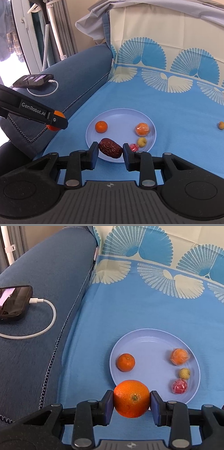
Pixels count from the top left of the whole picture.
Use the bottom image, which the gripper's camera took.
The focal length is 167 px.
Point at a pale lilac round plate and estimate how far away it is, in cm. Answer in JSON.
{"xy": [150, 338], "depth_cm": 40.0}
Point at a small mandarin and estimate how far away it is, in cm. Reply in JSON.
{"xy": [125, 362], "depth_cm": 33.4}
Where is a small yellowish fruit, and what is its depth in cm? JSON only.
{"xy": [184, 373], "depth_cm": 34.6}
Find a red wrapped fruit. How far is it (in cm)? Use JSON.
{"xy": [179, 386], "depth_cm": 32.6}
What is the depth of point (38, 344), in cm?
24.2
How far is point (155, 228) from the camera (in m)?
0.472
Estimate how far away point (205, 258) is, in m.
0.541
